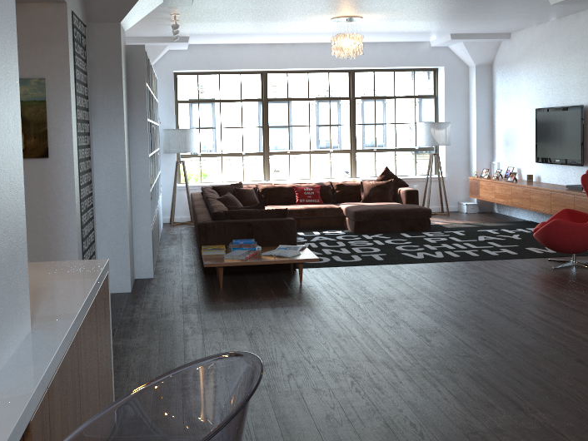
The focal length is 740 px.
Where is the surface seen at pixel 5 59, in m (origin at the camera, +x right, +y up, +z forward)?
(-0.85, 0.48, 2.14)

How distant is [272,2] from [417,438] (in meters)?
6.03

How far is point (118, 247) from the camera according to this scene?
274 inches

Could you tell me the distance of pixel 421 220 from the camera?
421 inches

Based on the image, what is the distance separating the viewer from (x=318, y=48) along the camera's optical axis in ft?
41.1

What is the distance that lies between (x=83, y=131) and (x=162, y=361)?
227cm

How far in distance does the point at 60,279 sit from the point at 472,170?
10.7 m

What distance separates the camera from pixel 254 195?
11.4 m

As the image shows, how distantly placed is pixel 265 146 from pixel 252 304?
22.1 feet

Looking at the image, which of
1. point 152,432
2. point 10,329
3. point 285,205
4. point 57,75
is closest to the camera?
point 152,432

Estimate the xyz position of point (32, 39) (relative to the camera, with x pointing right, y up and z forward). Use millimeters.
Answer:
(-1967, 1359, 5422)

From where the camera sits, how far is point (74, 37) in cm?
572

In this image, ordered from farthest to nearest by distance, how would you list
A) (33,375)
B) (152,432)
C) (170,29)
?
(170,29), (33,375), (152,432)

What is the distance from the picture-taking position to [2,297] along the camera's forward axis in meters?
2.05

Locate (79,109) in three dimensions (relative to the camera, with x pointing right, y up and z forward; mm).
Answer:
(-1747, 905, 5924)

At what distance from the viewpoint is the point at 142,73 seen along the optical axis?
7438 millimetres

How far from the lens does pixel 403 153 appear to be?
1336 centimetres

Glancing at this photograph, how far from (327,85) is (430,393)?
30.8 feet

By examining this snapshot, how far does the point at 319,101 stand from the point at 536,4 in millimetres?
4619

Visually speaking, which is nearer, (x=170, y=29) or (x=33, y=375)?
(x=33, y=375)

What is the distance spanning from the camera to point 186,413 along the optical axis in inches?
67.4

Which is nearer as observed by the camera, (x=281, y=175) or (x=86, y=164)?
(x=86, y=164)

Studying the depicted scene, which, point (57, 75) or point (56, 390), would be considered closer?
point (56, 390)
